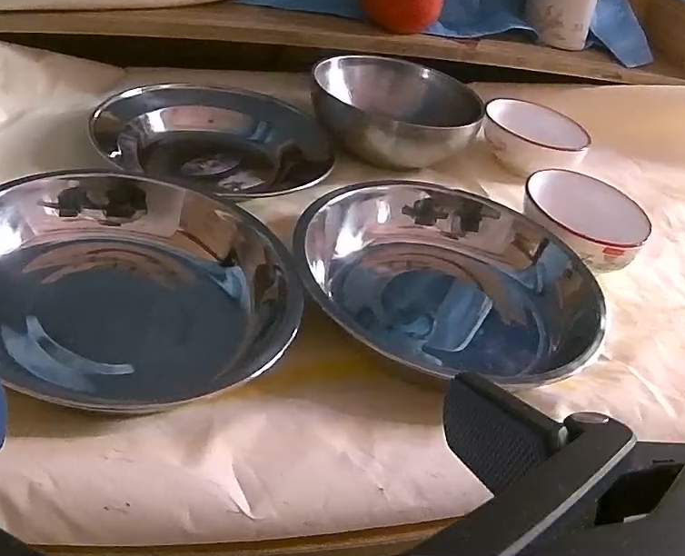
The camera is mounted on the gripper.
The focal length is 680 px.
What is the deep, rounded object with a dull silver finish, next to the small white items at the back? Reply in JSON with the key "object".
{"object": "metal bowl"}
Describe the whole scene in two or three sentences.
Several shiny metal dishes and two small white bowls with red rims are spread over a creased, cream-coloured covering. Behind them is a wooden ledge holding a round red-orange object, a blue cloth and a pale upright object. Parts of a black gripper reach in at the bottom of the view.
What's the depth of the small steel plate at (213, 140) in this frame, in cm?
45.8 centimetres.
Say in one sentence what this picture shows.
Shiny metal dishes and a pair of small white bowls sit on a pale, wrinkled covering, with part of a black gripper in the foreground.
